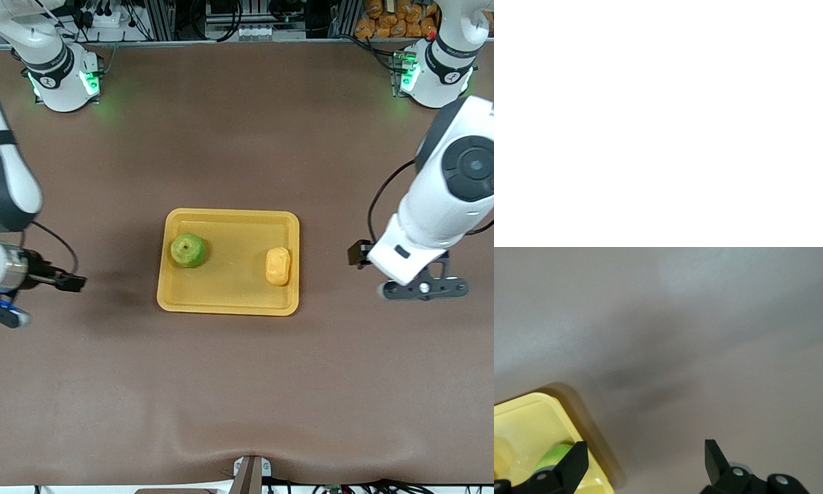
(1) How far must I translate sideways so my jaws align with the apple at (553, 458)? Measure in mm.
Solution: Left by 169 millimeters
(2) Would the gripper still be short of the apple at (553, 458) after advancing 70 millimeters in the direction it points? (Y/N)
Solution: Y
(3) Seen from my wrist camera, is the apple at (553, 458) above or below my line, and how far? Measure in mm.
Solution: Down by 108 millimeters
